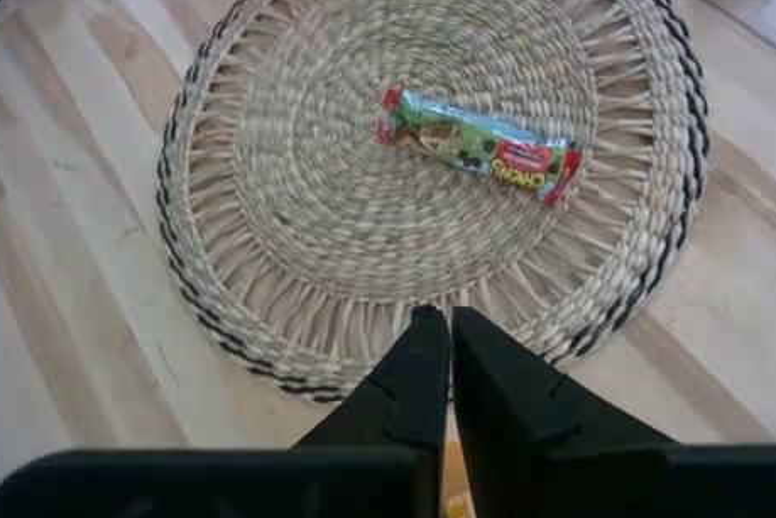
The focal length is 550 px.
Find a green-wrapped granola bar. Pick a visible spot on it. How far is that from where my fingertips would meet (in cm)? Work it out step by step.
Where the fingertips would meet: pixel (458, 334), depth ~ 10.9 cm
Green-wrapped granola bar: pixel (464, 137), depth ~ 32.4 cm
Forward = object depth - fingertip depth = 32.4 - 10.9 = 21.5 cm
Right of the fingertips ~ 2.4 cm
Down from the fingertips ~ -7.9 cm
Total distance = sqrt(forward**2 + right**2 + down**2) = sqrt(21.5**2 + 2.4**2 + (-7.9)**2) = 23.0 cm
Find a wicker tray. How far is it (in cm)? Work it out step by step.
Position in the image: (328, 229)
Opposite edges: (163, 211), (705, 129)
Span in pixels = sqrt((705 - 163)**2 + (211 - 129)**2) = 548 px
Real span ~ 36.0 cm
Depth = focal length * real span / span in pixels = 550 * 36.0 / 548 = 36.1 cm
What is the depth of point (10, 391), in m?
0.394
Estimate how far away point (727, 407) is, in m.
0.272
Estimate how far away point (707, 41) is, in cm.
33.3
